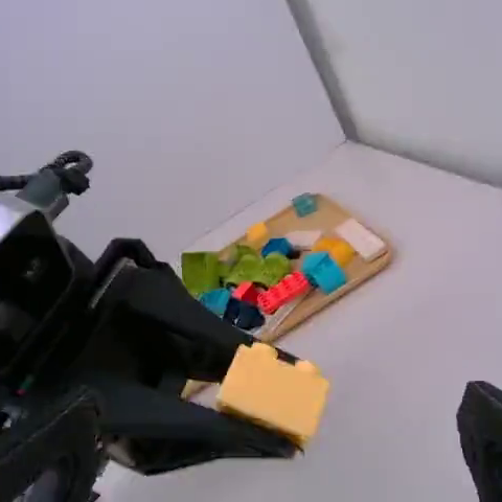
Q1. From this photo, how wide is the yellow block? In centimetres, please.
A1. 2.1 centimetres

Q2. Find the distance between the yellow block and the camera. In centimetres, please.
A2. 12.9 centimetres

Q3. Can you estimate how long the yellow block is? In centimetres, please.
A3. 3.3 centimetres

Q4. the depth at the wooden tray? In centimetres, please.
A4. 63.5 centimetres

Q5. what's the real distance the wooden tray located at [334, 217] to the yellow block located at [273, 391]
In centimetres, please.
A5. 52.3 centimetres

